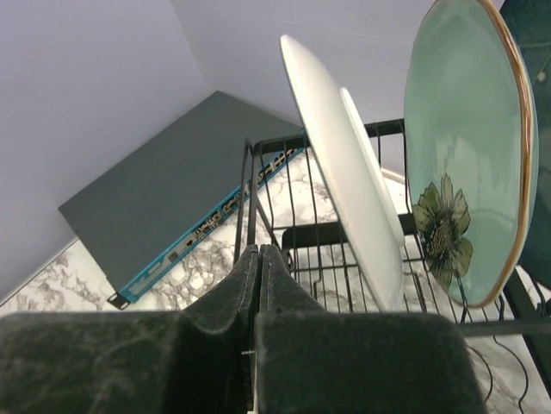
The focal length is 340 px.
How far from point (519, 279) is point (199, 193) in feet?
1.641

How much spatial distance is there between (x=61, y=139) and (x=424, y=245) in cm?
66.6

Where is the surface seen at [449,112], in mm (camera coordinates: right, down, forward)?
(120, -68, 234)

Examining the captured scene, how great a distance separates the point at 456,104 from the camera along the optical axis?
8.69 inches

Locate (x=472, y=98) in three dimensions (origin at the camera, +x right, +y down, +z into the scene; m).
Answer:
(0.114, -0.065, 0.196)

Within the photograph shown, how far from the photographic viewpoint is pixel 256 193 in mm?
322

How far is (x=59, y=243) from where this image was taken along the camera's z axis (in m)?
0.718

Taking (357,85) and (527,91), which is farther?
(357,85)

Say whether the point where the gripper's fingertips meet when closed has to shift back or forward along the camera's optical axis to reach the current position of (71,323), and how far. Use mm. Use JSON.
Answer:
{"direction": "back", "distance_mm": 116}

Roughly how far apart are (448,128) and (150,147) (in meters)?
0.649

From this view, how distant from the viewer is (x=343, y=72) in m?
0.533

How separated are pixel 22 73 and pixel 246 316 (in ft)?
2.249

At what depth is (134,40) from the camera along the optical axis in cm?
66.5

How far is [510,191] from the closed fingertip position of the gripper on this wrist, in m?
0.114

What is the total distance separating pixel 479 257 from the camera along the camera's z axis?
0.665 ft

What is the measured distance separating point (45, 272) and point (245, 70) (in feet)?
1.848

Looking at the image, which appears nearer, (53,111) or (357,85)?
(357,85)

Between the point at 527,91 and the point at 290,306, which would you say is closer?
the point at 290,306

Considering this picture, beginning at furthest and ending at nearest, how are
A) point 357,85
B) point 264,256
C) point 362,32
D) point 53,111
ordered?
point 53,111
point 357,85
point 362,32
point 264,256

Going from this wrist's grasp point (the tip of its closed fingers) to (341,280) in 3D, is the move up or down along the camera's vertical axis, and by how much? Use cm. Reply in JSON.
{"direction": "down", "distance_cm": 8.7}

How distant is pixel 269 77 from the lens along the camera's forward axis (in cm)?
66.0

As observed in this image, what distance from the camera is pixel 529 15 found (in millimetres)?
227

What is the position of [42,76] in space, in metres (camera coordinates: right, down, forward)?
(-0.409, -0.231, 0.579)

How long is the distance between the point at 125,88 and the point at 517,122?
2.367 feet

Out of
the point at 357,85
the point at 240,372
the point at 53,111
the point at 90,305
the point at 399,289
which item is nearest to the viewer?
the point at 240,372

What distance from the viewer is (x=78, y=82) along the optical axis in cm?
62.3

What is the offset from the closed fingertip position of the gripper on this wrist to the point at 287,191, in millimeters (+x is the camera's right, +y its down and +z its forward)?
(23, -54, 488)
